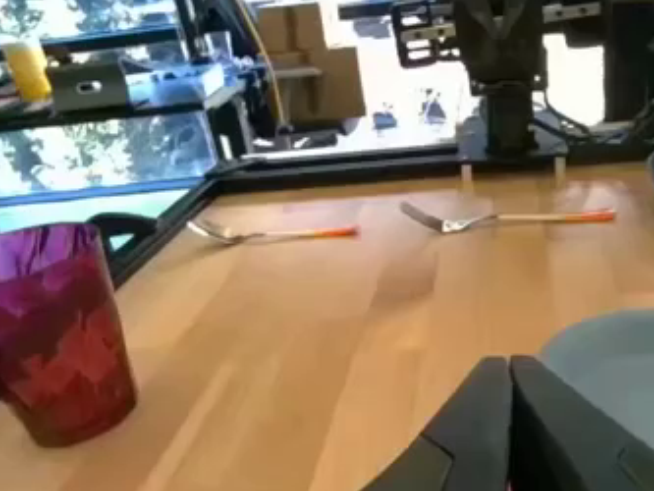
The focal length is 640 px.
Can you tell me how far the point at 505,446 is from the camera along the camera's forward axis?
70 mm

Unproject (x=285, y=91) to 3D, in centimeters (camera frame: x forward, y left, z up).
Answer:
(326.2, 18.5, 75.8)

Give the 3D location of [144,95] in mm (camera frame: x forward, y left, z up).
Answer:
(2255, 583, 492)

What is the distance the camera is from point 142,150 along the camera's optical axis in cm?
393.2

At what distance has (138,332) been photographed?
541 millimetres

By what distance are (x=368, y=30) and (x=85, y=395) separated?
3.137 metres

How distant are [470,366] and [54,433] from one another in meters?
0.257

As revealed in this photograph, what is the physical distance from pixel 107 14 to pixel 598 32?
11.602 feet

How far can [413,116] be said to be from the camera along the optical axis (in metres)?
3.292

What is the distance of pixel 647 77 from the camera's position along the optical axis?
3.499 ft

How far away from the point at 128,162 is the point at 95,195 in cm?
31.5

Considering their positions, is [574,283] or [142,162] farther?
[142,162]

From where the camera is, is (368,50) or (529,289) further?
(368,50)

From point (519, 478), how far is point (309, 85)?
326.1 cm

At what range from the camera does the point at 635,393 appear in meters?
0.340

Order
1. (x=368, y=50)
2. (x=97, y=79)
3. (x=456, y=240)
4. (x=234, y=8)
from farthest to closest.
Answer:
(x=368, y=50) > (x=234, y=8) > (x=97, y=79) > (x=456, y=240)

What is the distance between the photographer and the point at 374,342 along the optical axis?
0.453 m

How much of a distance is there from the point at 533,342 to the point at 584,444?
1.187 ft

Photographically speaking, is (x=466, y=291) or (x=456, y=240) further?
(x=456, y=240)

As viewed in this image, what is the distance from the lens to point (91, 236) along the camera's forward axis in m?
0.418

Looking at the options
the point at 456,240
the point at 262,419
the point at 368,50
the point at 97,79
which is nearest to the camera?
the point at 262,419

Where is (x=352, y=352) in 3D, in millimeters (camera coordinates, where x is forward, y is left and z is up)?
(447, -19, -75)

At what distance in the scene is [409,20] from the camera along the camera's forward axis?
0.569m
